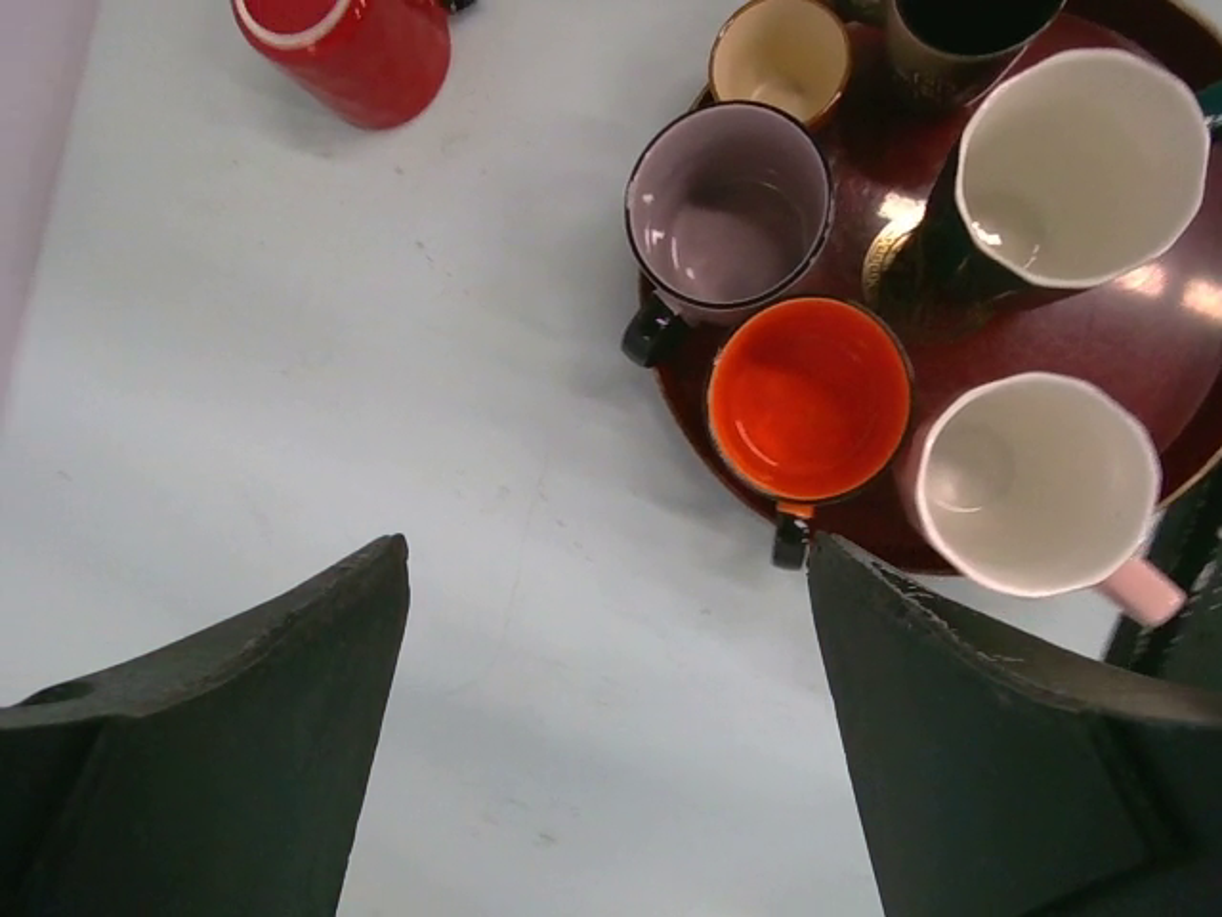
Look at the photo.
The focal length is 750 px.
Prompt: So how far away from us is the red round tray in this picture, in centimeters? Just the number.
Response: 36.3

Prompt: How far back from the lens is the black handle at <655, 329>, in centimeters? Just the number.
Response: 33.9

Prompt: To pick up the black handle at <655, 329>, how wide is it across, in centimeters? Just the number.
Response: 2.9

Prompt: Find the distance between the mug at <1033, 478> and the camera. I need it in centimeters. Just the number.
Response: 31.8

